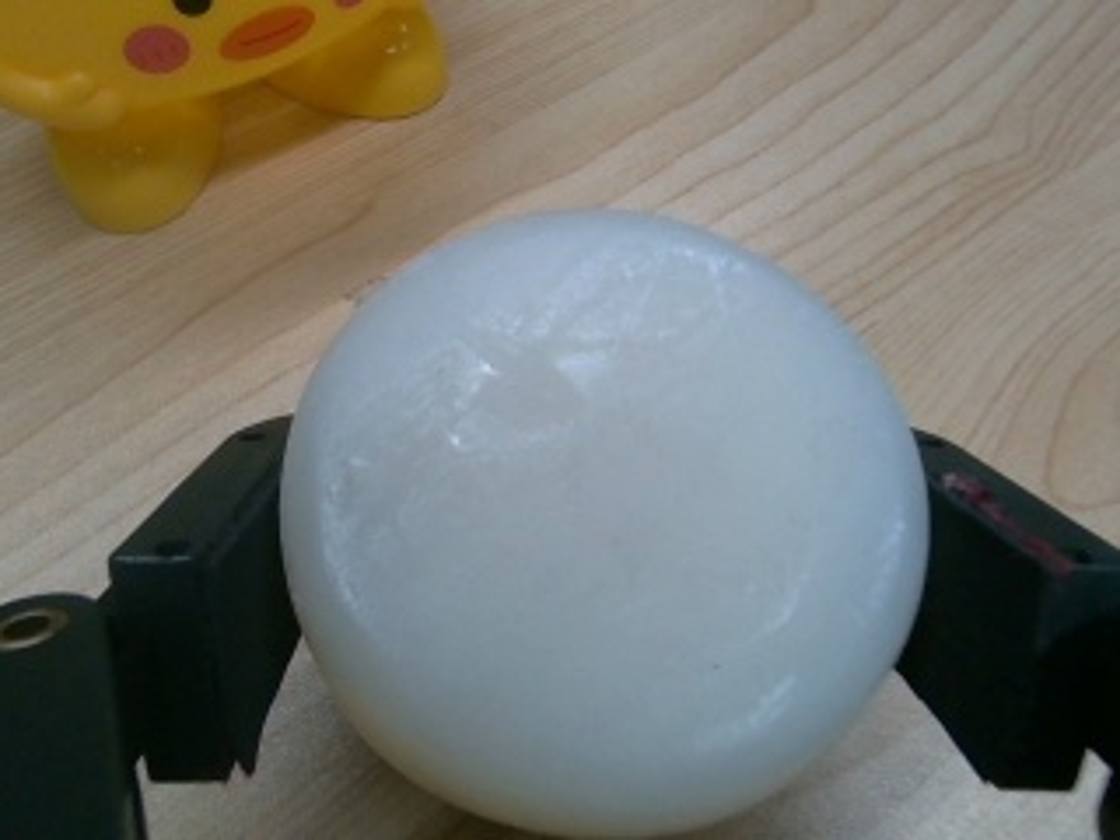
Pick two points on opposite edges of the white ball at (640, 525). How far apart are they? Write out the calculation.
Real size ≈ 6.2 cm
Endpoints: (285, 525), (925, 525)
Size in the image = 925 - 285 = 640 px
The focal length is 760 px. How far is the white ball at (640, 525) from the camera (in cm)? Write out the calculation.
Distance = focal length · real size / size in the image = 760 · 6.2 / 640 = 7.4 cm
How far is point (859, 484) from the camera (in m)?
0.072
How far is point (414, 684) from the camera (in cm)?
6.7
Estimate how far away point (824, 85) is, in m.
0.178
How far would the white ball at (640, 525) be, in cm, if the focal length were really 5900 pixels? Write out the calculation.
Distance = focal length · real size / size in the image = 5900 · 6.2 / 640 = 57.2 cm
